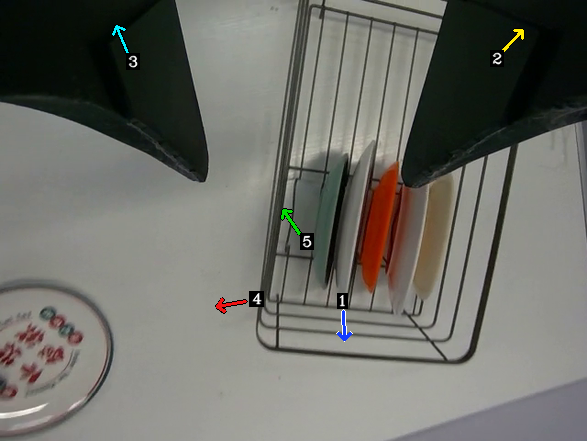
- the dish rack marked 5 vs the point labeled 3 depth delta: 0.39 m
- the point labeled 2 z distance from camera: 0.08 m
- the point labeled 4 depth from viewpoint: 0.47 m
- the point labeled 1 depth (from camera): 0.50 m
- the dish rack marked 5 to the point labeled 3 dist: 0.39 m
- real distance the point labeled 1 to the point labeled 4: 0.18 m
